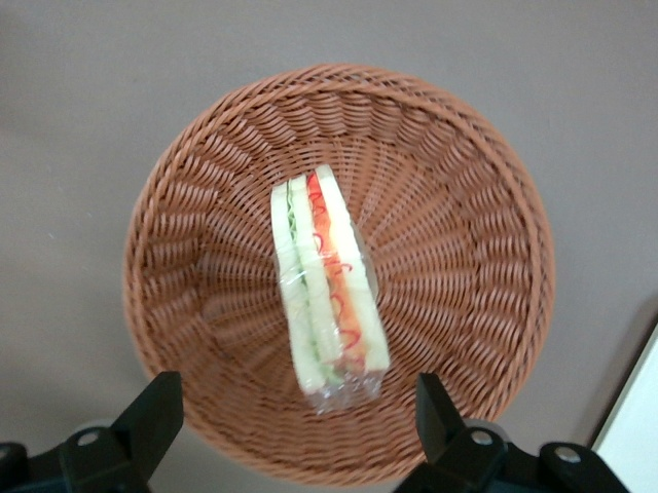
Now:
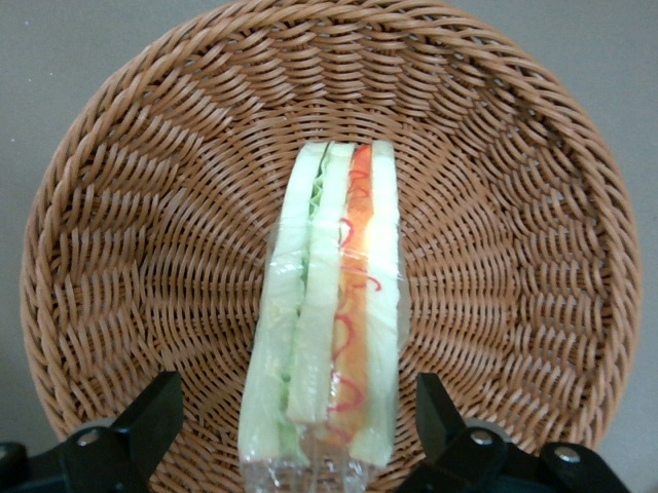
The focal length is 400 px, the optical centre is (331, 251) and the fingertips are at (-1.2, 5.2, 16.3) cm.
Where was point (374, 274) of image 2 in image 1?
[345, 261]
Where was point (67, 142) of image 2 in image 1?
[133, 223]
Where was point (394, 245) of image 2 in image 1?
[352, 237]
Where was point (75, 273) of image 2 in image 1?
[160, 305]
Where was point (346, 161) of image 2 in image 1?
[304, 191]
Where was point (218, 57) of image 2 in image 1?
[214, 140]
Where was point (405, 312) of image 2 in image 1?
[372, 276]
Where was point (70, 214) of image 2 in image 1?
[147, 268]
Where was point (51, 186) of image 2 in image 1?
[131, 253]
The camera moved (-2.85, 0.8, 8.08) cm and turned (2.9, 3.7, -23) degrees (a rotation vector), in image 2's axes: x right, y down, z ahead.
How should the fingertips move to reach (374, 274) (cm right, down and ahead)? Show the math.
In image 1: (345, 261)
Lens distortion: small
Corrected for the turn = (345, 261) rotated by (-2.9, -3.7, 23) degrees = (311, 280)
Parallax in x = 311 - 374 = -63 px
Pixels from centre = 311 - 331 = -20 px
Depth = (focal length × move right - pixels from centre × move ahead) / parallax = (400 × (-2.85) - (-20) × 8.08) / (-63) = (-1140 - (-161.6)) / (-63) = -978.4 / (-63) = 15.5 cm
Right of the camera = (x - centre x) × depth / focal length = (374 - 331) × 15.5 / 400 = 1.7 cm
Down from the camera = (y - centre y) × depth / focal length = (274 - 251) × 15.5 / 400 = 0.9 cm
From the fingertips = (right, down, depth) - fingertips = (1.7, 0.9, 15.5) - (-1.2, 5.2, 16.3) = (2.9, -4.3, -0.8) cm
If I closed now, would that point be between the fingertips? no
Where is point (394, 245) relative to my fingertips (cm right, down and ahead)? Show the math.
In image 1: (352, 237)
Lens distortion: small
Corrected for the turn = (352, 237) rotated by (-2.9, -3.7, 23) degrees = (327, 261)
Parallax in x = 327 - 394 = -67 px
Pixels from centre = 327 - 331 = -4 px
Depth = (focal length × move right - pixels from centre × move ahead) / parallax = (400 × (-2.85) - (-4) × 8.08) / (-67) = (-1140 - (-32.32)) / (-67) = -1107.68 / (-67) = 16.5 cm
Right of the camera = (x - centre x) × depth / focal length = (394 - 331) × 16.5 / 400 = 2.6 cm
Down from the camera = (y - centre y) × depth / focal length = (245 - 251) × 16.5 / 400 = -0.2 cm
From the fingertips = (right, down, depth) - fingertips = (2.6, -0.2, 16.5) - (-1.2, 5.2, 16.3) = (3.8, -5.4, 0.2) cm
If I closed now, would that point be between the fingertips? no
